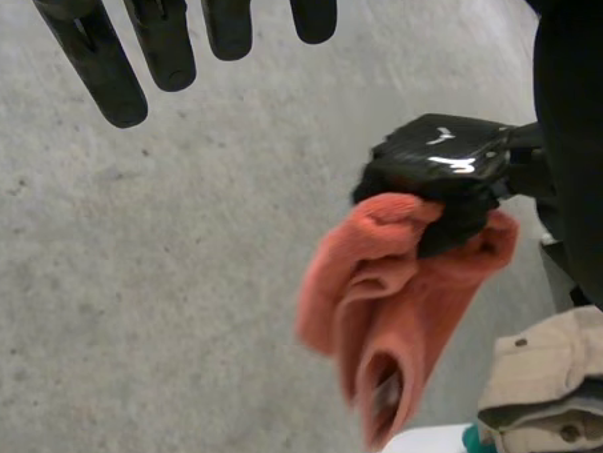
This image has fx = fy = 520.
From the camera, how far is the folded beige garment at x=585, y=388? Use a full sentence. The folded beige garment at x=585, y=388 appears at a camera distance of 51.9 cm.
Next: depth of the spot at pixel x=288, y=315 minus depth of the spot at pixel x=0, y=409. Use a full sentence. The camera's distance to the spot at pixel x=288, y=315 is greater than its distance to the spot at pixel x=0, y=409 by 30.5 cm.
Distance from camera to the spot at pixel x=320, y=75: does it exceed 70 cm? Yes
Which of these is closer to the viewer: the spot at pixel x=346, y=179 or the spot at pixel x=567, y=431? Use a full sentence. Comparing the spot at pixel x=346, y=179 and the spot at pixel x=567, y=431, the smaller distance from the camera belongs to the spot at pixel x=567, y=431.
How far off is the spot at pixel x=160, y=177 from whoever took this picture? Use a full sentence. The spot at pixel x=160, y=177 appears at a camera distance of 79.7 cm.
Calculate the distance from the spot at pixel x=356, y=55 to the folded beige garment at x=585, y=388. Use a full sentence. Between the spot at pixel x=356, y=55 and the folded beige garment at x=585, y=388, the distance is 96.2 cm.
